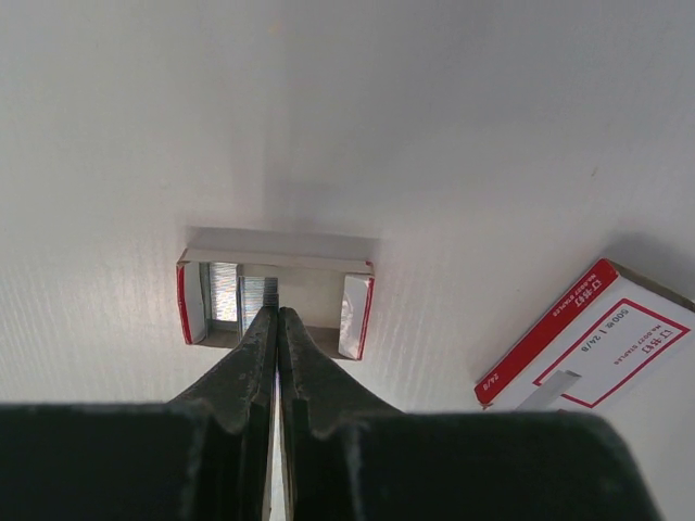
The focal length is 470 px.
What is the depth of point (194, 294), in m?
0.17
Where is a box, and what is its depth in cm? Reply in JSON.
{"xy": [618, 325], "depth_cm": 15.0}
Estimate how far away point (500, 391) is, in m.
0.17
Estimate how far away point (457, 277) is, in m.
0.16
